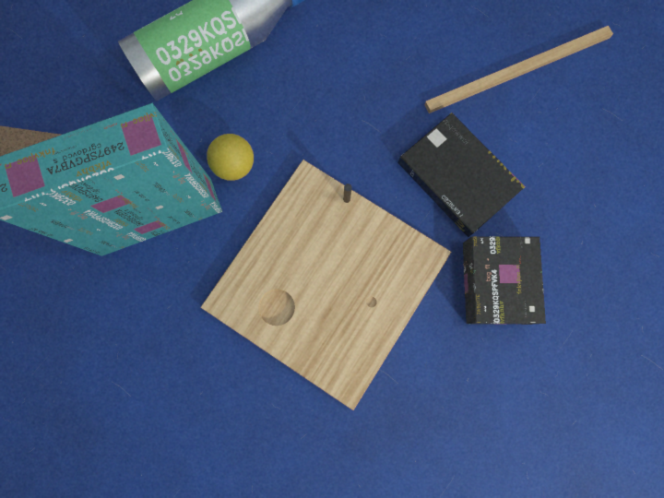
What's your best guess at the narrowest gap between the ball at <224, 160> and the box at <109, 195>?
0.5 centimetres.
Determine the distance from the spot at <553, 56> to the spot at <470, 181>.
15.1 centimetres.
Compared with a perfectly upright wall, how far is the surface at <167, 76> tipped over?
25°.
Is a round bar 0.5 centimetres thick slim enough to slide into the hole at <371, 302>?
Yes.
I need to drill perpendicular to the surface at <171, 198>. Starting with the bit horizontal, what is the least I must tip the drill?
0°.
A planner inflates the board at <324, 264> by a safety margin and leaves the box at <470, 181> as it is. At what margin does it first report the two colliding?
2.3 centimetres.
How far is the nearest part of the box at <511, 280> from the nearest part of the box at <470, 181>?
0.5 centimetres.
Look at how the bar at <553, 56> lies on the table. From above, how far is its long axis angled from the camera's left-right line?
24°.
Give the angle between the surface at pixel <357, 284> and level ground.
0°.
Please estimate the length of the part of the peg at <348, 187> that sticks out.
3.5 centimetres.
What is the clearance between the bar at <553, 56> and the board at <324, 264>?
10.3 centimetres.
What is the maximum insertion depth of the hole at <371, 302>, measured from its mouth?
0.4 centimetres.
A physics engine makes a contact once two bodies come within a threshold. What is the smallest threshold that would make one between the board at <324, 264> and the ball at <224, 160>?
3.3 centimetres.
